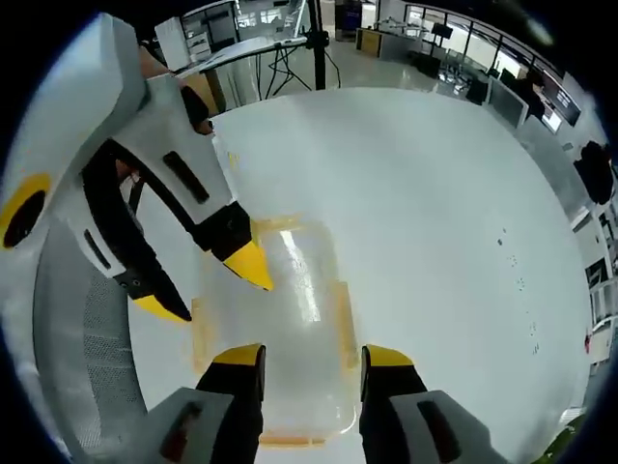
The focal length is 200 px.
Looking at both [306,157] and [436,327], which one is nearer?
[436,327]

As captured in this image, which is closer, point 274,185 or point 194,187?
point 194,187

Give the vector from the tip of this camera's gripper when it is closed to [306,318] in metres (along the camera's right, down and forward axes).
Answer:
(-0.015, 0.015, 0.071)

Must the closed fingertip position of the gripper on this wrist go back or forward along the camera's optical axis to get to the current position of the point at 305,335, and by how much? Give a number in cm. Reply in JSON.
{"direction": "forward", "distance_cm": 6.4}

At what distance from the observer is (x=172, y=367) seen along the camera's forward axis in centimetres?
17.6

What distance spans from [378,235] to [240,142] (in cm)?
28.8

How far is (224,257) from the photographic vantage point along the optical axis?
9.7 centimetres

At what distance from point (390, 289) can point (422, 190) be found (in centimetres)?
15.8

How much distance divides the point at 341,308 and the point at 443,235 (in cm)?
16.7

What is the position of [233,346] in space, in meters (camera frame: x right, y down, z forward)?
(-0.082, 0.104, 0.189)

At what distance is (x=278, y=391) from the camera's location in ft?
0.56

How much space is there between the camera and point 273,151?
0.30 m

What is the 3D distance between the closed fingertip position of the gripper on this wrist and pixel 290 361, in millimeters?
85

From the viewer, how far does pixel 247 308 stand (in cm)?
20.6

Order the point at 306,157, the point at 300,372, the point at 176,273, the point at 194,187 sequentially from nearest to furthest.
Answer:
the point at 194,187 < the point at 300,372 < the point at 176,273 < the point at 306,157

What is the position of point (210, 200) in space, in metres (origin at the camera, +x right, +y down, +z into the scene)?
(-0.043, -0.021, 0.078)

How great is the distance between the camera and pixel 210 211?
81 millimetres

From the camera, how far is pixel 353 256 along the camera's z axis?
0.731 feet

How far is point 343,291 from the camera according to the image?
208 millimetres

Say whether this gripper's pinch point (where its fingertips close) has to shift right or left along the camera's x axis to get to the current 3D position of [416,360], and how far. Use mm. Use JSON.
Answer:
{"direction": "right", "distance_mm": 102}

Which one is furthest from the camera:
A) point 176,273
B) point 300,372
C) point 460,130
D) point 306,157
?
point 460,130

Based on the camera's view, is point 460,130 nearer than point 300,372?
No

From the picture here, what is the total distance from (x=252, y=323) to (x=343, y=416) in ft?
0.46

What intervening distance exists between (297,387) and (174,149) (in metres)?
0.21

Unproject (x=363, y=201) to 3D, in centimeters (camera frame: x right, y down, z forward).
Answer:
(6.9, -6.1, 25.2)

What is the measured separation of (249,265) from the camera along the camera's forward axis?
106 millimetres

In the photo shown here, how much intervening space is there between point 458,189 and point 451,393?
29.6 centimetres
